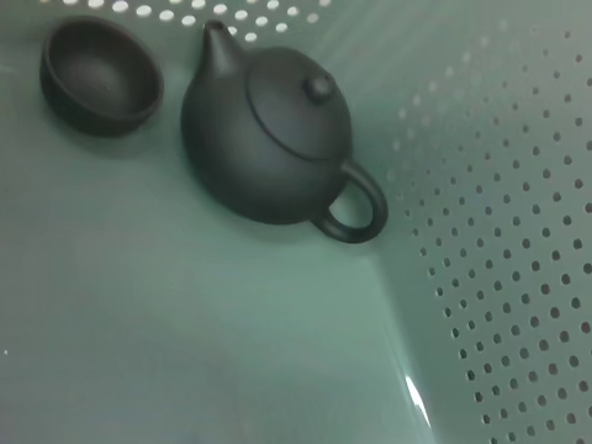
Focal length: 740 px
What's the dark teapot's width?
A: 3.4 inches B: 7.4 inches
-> A
